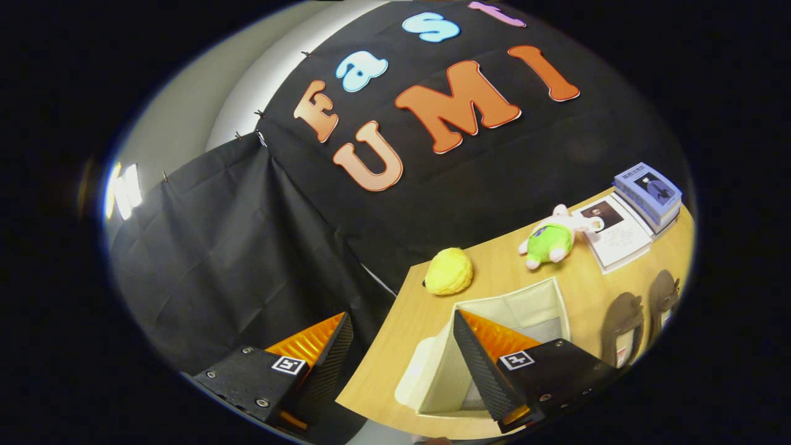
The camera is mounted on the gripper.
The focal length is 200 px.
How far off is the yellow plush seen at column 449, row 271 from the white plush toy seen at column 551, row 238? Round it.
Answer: approximately 13 inches
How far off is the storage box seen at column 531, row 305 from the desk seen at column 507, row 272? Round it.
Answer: approximately 11 inches
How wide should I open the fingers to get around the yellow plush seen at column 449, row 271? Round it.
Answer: approximately 6 inches
